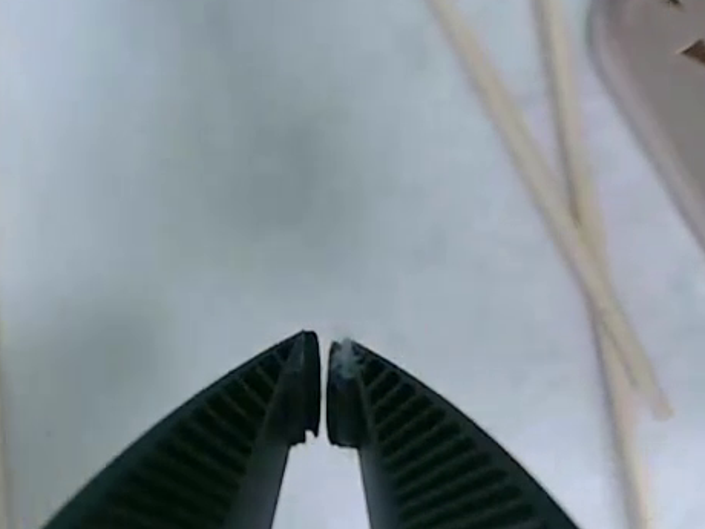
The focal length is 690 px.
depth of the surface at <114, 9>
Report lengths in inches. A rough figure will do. 7
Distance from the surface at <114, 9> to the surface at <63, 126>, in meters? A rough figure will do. 0.03
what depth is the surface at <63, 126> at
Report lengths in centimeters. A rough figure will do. 18
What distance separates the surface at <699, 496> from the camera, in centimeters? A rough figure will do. 18
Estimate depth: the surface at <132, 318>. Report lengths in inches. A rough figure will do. 7
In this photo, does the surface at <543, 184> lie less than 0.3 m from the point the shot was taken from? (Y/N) Y.
